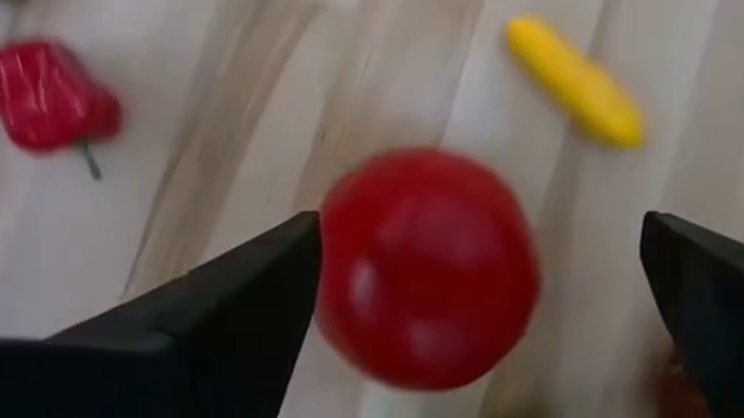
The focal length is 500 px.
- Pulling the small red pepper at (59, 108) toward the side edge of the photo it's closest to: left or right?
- Left.
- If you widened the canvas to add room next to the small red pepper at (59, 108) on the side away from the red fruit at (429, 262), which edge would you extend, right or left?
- Left.
